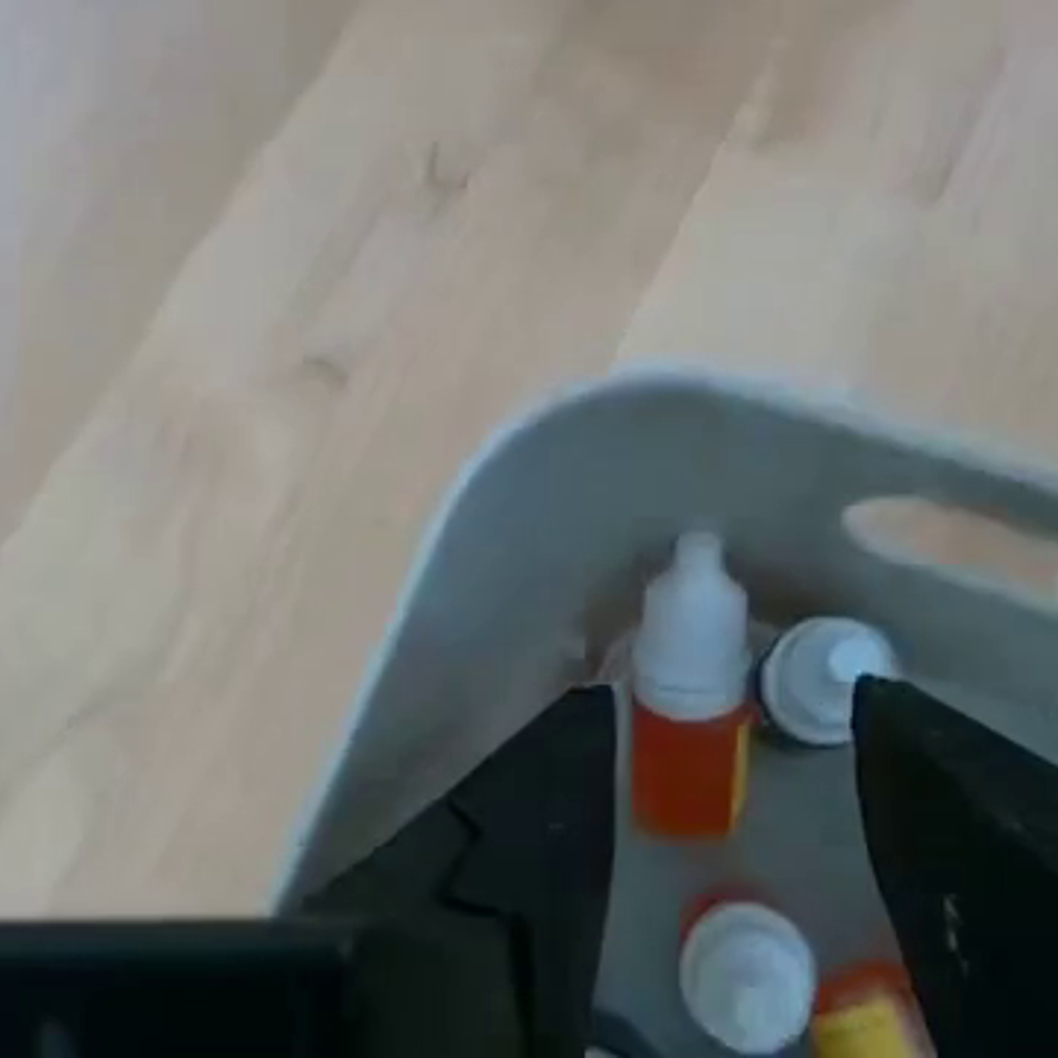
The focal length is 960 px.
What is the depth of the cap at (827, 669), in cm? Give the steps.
True size ≈ 2.1 cm
Endpoints: (785, 732), (859, 623)
Size in pixels = √((859 - 785)² + (732 - 623)²) = 132 px
Distance = focal length × true size / size in pixels = 960 × 2.1 / 132 = 15.3 cm
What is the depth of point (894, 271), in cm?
19.7
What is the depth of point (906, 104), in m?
0.210
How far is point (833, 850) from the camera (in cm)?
16.1
